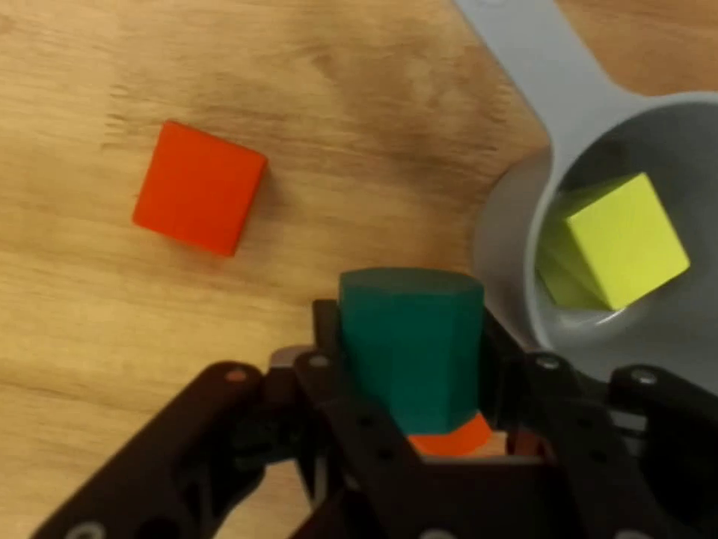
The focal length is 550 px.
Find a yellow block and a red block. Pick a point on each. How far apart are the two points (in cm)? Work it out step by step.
Yellow block: at (628, 239), depth ≈ 16.7 cm
Red block: at (200, 189), depth ≈ 16.3 cm
Gap in the image plane ≈ 13.0 cm
Depth gap = 16.7 - 16.3 = 0.4 cm
Straight-line distance = sqrt(gap in the image plane^2 + depth gap^2) = sqrt(13.0^2 + 0.4^2) = 13.0 cm
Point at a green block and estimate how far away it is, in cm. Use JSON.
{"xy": [411, 362], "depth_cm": 13.5}
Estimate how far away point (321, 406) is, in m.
0.101
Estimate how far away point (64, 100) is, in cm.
18.5
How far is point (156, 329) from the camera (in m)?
0.197
